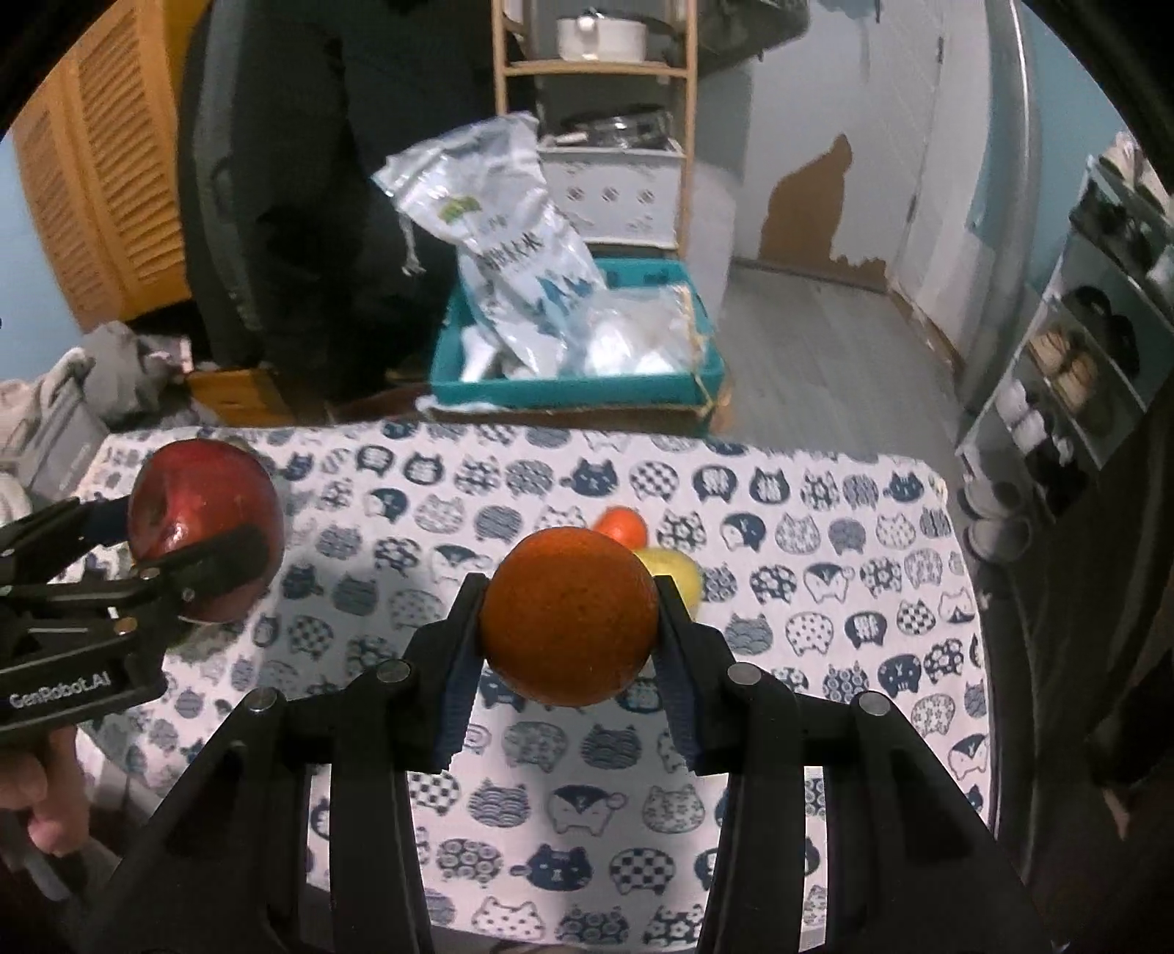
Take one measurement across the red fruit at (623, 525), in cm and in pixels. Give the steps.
Physical span ~ 3.8 cm
Edge pixels: (602, 514), (647, 537)
Span in pixels = sqrt((647 - 602)**2 + (537 - 514)**2) = 51 px
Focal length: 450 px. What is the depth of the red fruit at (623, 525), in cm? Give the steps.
Depth = focal length * physical span / span in pixels = 450 * 3.8 / 51 = 33.5 cm
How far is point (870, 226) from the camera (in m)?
1.190
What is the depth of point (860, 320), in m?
1.239
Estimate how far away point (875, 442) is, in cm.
90.5
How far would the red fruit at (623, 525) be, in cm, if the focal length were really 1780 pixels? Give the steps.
Depth = focal length * physical span / span in pixels = 1780 * 3.8 / 51 = 132.6 cm
